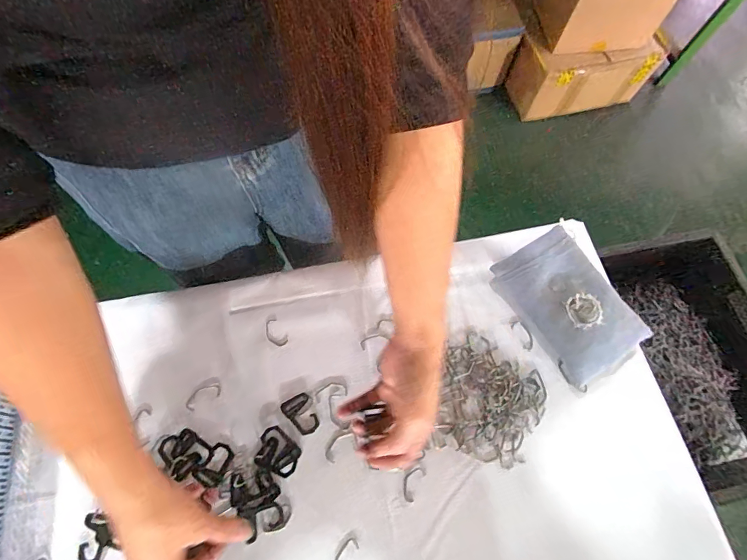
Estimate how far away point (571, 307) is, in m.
0.459
